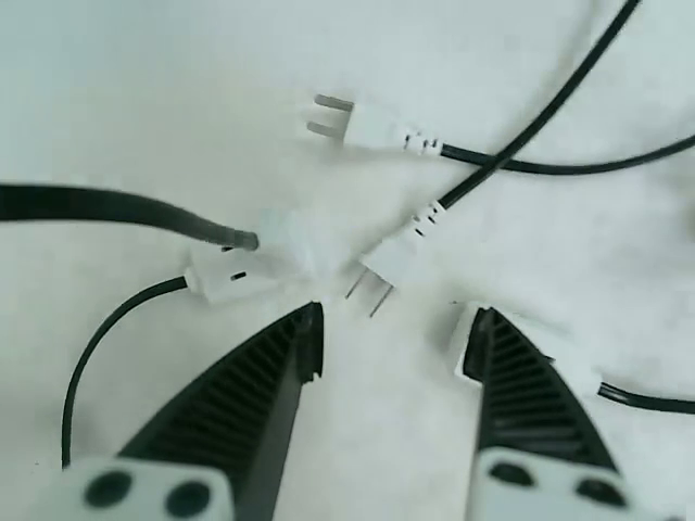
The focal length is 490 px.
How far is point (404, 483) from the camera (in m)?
0.214
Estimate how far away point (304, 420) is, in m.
0.218
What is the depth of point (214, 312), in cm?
21.8
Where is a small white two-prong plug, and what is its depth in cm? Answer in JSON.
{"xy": [367, 125], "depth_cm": 20.0}
